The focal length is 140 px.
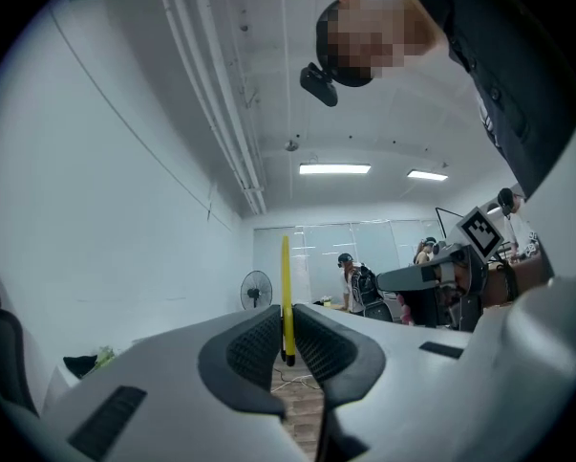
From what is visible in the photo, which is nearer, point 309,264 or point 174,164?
point 174,164

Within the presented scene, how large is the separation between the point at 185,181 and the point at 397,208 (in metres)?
4.165

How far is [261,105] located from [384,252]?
11.323ft

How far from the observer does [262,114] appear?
182.6 cm

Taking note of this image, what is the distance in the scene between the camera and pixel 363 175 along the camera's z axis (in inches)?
112.87

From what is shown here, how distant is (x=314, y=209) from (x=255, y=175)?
1.524 m

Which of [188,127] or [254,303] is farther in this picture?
[254,303]

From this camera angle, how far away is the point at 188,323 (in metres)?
1.128

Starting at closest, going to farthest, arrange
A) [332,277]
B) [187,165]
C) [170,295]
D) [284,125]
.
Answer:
[170,295] < [187,165] < [284,125] < [332,277]

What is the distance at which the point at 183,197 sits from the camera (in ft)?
3.845

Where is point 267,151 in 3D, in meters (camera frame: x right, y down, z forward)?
(-0.364, -1.468, 2.474)

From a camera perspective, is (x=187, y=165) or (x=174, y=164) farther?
(x=187, y=165)

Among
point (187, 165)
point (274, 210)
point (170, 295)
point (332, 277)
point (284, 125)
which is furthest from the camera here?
point (274, 210)

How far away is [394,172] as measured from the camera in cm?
268.1

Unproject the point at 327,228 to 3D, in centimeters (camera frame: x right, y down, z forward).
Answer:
(79.9, -6.1, 289.8)

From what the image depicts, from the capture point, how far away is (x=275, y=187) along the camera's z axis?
3.185m

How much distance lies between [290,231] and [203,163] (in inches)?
75.78

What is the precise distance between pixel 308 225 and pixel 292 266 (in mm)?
880

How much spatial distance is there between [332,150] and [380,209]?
70.03 inches

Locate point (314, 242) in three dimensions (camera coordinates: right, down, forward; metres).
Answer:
(0.524, 0.224, 2.796)

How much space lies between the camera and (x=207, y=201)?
158.8 cm

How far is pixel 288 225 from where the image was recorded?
2897mm

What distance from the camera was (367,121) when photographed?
1840mm
